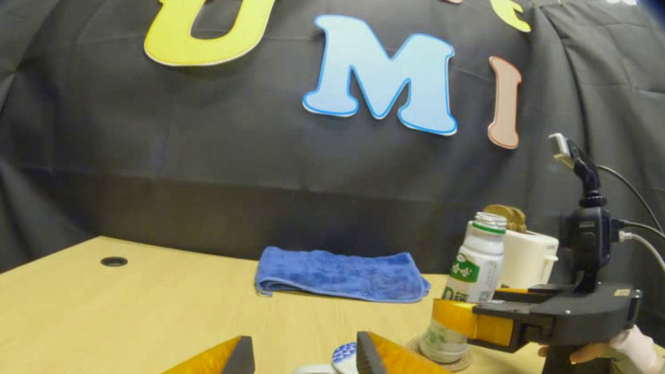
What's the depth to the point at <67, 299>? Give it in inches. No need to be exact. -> Close to 10in.
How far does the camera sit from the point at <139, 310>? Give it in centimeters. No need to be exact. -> 30cm or so.
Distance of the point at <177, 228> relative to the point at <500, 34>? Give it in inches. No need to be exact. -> approx 50in
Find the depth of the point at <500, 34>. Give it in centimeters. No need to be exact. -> Roughly 76cm from the viewpoint.
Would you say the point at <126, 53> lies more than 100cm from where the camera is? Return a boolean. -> false
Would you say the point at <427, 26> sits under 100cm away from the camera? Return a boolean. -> true
